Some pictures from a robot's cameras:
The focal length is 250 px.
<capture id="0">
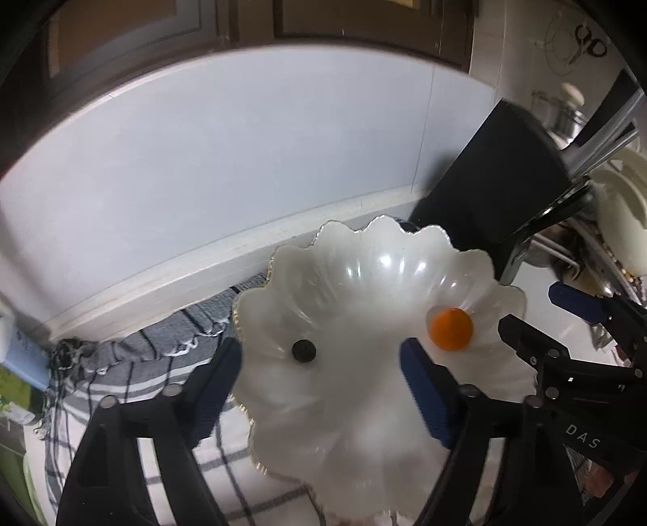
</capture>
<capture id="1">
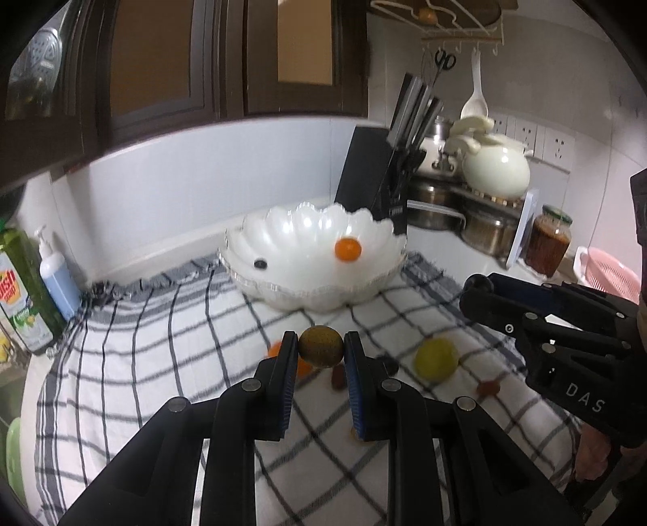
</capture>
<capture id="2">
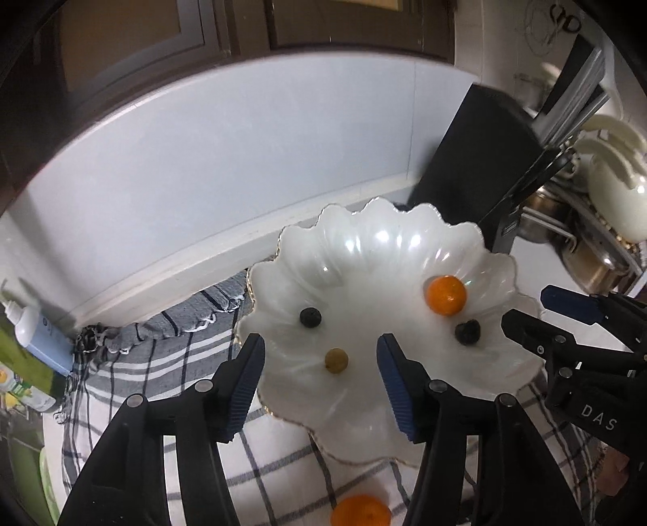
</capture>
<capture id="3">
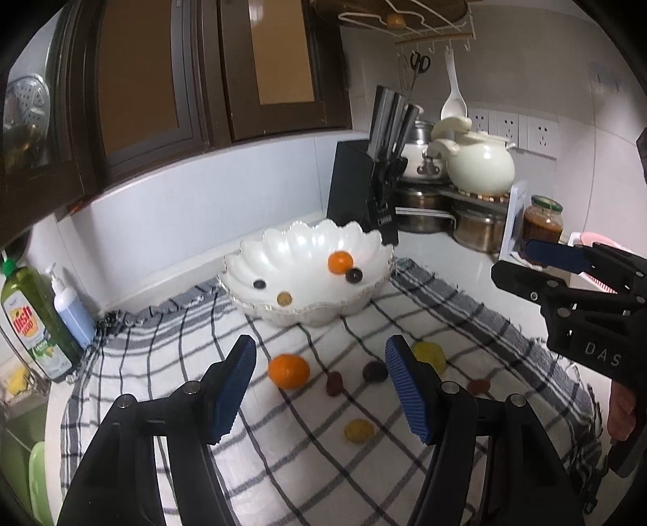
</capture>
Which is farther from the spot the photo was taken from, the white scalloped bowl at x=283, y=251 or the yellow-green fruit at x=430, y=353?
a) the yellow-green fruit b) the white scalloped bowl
b) the white scalloped bowl
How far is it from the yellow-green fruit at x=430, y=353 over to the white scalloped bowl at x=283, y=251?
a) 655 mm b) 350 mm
b) 350 mm
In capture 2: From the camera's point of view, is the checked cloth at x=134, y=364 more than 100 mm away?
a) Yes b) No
a) Yes
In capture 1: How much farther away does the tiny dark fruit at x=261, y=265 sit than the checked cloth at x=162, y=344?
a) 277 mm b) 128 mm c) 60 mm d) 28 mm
b) 128 mm
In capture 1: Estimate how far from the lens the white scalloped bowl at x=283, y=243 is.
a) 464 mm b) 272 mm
a) 464 mm
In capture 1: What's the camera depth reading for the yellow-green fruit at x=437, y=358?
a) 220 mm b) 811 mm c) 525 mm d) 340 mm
a) 220 mm
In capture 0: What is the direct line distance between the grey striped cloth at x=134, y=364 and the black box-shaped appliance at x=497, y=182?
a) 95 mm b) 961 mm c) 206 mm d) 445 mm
d) 445 mm
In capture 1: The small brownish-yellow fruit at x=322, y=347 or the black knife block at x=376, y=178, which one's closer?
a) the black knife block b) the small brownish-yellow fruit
b) the small brownish-yellow fruit
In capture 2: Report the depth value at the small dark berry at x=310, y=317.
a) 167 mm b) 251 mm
b) 251 mm
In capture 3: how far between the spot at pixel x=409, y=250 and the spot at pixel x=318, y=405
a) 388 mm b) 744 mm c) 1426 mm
a) 388 mm
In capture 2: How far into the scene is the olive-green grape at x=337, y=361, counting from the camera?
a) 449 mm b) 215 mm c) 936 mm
b) 215 mm
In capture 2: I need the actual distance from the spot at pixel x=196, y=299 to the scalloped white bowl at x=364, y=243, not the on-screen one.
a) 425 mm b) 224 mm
b) 224 mm
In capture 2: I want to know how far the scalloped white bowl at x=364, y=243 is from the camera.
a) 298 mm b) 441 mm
a) 298 mm
